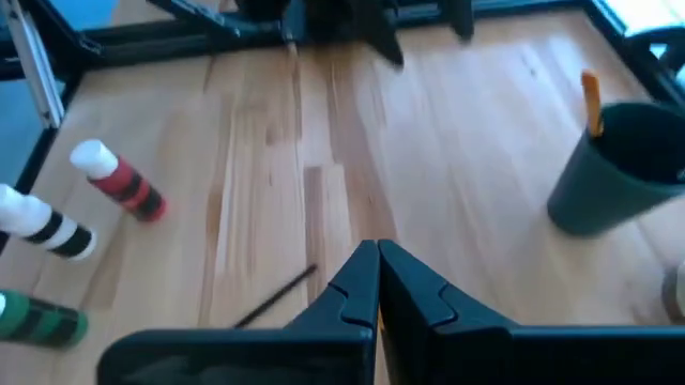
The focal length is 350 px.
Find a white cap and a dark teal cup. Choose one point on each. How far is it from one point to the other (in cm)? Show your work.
White cap: pixel (93, 159), depth ≈ 28.3 cm
Dark teal cup: pixel (603, 202), depth ≈ 25.9 cm
Difference in the image plane ≈ 40.4 cm
Depth difference = 28.3 − 25.9 = 2.4 cm
Straight-line distance = √(difference in the image plane² + depth difference²) = √(40.4² + 2.4²) = 40.5 cm
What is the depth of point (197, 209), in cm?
36.4
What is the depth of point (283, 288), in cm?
31.4
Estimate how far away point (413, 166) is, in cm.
37.3
